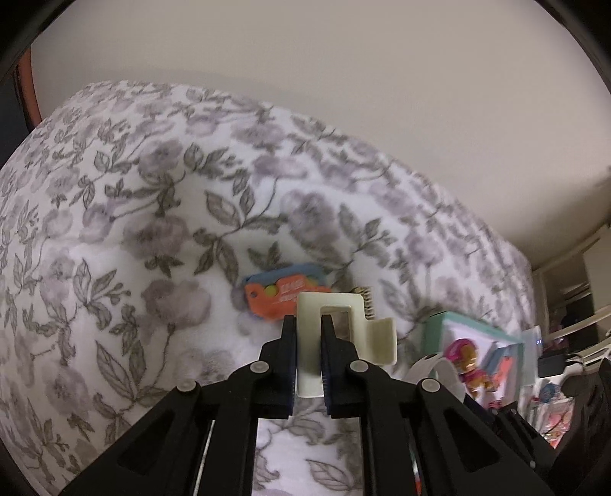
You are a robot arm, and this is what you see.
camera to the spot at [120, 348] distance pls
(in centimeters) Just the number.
14.6
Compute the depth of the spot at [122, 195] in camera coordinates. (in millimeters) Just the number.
200
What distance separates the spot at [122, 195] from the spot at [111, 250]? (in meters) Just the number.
0.070
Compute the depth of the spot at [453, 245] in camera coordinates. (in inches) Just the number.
11.9
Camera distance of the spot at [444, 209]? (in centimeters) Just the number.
33.2
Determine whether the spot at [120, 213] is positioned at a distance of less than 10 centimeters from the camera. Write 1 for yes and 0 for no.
0
